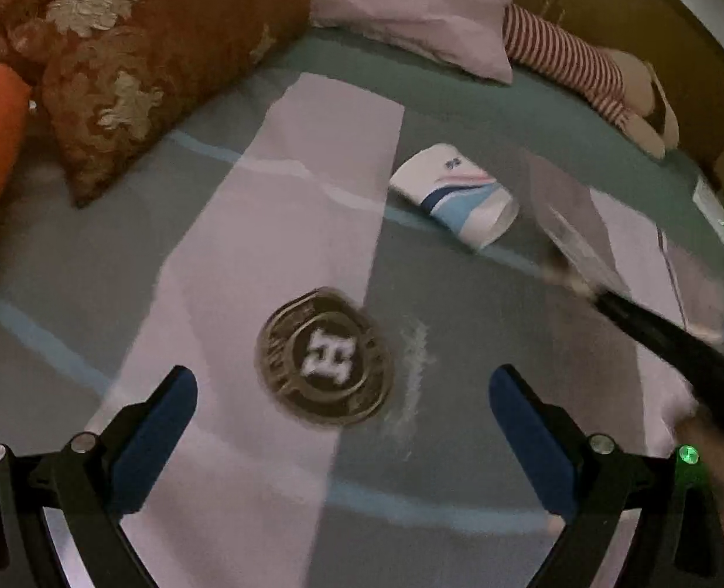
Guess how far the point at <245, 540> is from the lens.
It's about 0.140 meters away.
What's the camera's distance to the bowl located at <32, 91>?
I don't see any bowl in this image.
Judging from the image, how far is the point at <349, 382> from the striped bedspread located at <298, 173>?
Roughly 0.168 meters.
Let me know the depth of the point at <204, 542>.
0.133 meters or so.
